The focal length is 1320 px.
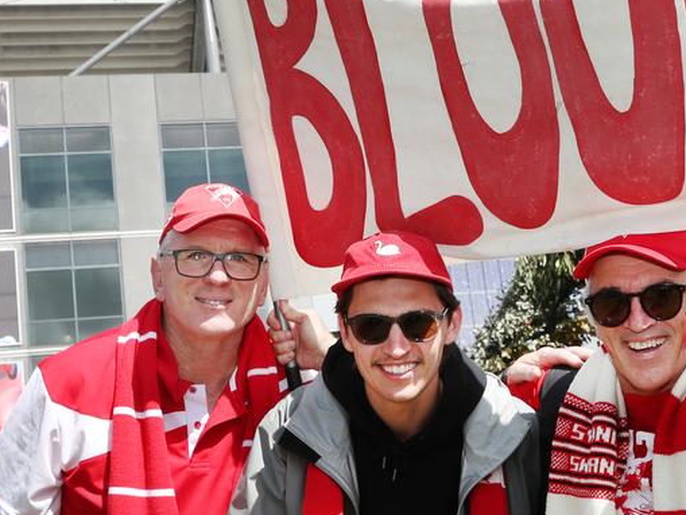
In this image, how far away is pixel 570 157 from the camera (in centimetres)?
367

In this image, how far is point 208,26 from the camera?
5102 centimetres

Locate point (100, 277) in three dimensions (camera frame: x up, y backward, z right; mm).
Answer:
(-617, -43441, -7617)

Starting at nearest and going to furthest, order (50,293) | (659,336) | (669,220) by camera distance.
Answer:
(659,336)
(669,220)
(50,293)

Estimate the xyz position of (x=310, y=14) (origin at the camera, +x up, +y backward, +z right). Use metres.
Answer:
(0.75, -4.11, -0.10)

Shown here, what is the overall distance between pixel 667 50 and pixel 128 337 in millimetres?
1638

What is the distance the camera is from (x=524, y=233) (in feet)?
12.4

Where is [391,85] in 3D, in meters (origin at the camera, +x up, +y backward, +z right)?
(0.52, -3.98, 0.15)

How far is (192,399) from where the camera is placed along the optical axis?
3.58m

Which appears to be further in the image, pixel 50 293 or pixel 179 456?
pixel 50 293

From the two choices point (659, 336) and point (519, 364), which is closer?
point (659, 336)

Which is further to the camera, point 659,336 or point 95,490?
point 95,490

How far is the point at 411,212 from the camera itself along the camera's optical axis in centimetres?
394

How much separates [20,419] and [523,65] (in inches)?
65.6

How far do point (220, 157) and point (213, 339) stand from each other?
4192 cm

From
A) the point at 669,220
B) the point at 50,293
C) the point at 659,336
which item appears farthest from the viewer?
the point at 50,293

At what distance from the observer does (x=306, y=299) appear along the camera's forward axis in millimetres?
4049

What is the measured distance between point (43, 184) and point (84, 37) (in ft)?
40.5

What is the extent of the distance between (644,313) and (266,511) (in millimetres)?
1023

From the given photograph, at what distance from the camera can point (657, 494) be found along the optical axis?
2.72m

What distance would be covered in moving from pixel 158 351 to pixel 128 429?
25 centimetres

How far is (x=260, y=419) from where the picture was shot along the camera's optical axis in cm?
354

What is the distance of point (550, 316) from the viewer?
11425mm
